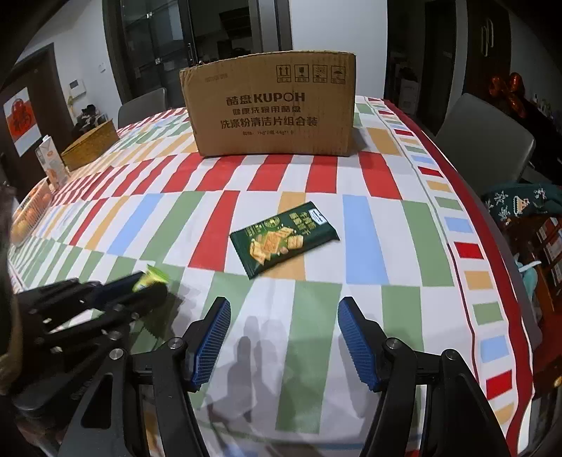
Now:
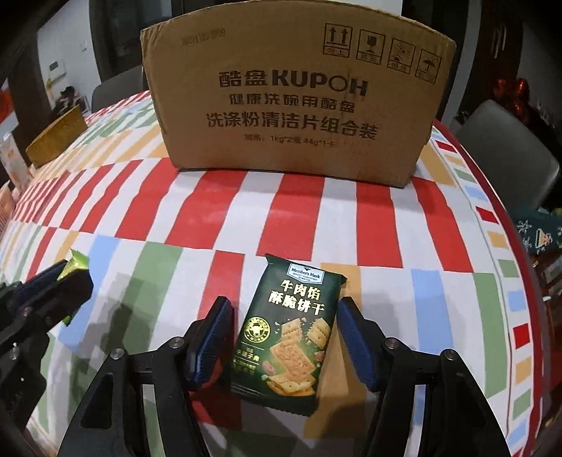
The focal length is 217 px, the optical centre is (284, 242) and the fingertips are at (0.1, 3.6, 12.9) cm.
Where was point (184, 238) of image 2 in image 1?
[207, 187]
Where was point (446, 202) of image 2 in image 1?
[385, 163]
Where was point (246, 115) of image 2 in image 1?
[242, 120]
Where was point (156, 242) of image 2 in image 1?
[189, 191]
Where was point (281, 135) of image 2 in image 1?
[263, 130]
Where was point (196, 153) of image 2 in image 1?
[216, 144]
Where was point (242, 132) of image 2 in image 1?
[241, 130]
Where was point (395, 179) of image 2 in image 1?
[339, 150]
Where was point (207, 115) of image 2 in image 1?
[220, 121]
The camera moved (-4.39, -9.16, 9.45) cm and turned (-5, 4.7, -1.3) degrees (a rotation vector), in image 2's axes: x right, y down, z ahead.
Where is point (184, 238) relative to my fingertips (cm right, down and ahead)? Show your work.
Match in image 1: (207, 187)
Lens distortion: too large to triangulate
Estimated depth ≈ 15.0 cm
Right of the camera ≈ -7.4 cm
Down from the camera ≈ -0.3 cm
From the fingertips = (right, down, depth) − fingertips = (-7.4, -0.3, 15.0) − (0.1, 3.6, 12.9) = (-7.5, -3.9, 2.1) cm
Between the fingers? no
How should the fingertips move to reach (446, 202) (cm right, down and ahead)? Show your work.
Match in image 1: (385, 163)
Lens distortion: too large to triangulate
Estimated depth ≈ 17.9 cm
Right of the camera ≈ 17.1 cm
Down from the camera ≈ -4.2 cm
From the fingertips = (right, down, depth) − fingertips = (17.1, -4.2, 17.9) − (0.1, 3.6, 12.9) = (17.0, -7.8, 5.0) cm
Between the fingers? no
